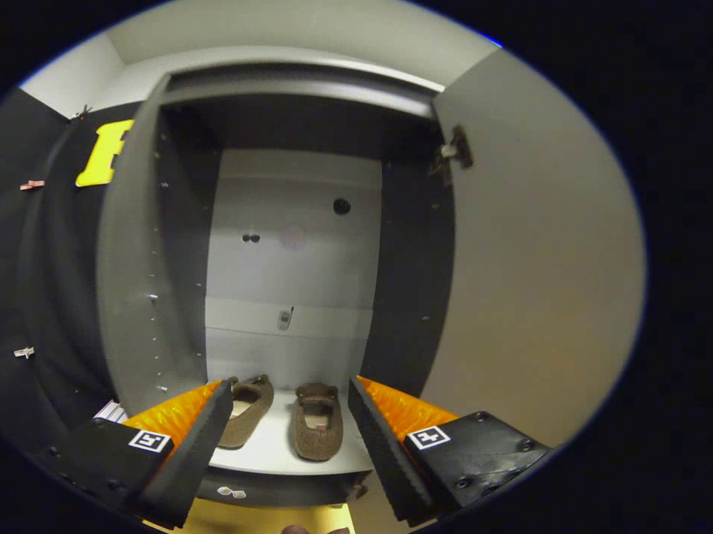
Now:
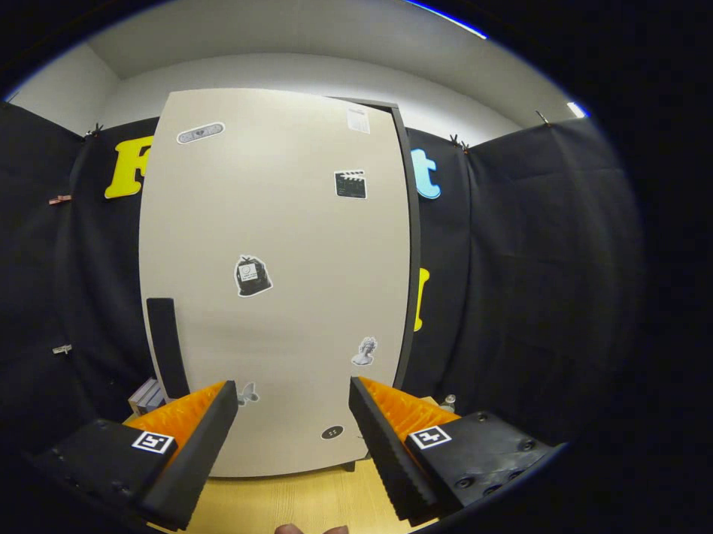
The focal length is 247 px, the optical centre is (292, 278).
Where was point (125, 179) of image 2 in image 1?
[100, 165]
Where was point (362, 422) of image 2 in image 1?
on the gripper
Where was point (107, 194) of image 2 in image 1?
[79, 181]
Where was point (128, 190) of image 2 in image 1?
[101, 178]
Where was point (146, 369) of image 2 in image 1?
[104, 378]
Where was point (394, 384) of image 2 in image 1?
hidden
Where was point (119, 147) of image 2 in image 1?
[100, 130]
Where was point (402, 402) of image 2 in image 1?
on the gripper
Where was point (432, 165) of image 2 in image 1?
hidden
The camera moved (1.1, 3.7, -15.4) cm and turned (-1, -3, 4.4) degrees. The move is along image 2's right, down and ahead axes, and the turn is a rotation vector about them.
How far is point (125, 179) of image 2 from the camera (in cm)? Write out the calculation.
In image 1: (100, 165)
Lens distortion: too large to triangulate
Depth by eye ≈ 68.9 cm
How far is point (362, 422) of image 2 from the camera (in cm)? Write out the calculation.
In image 1: it moves with the camera, so can't triangulate
Depth by eye ≈ 10.7 cm
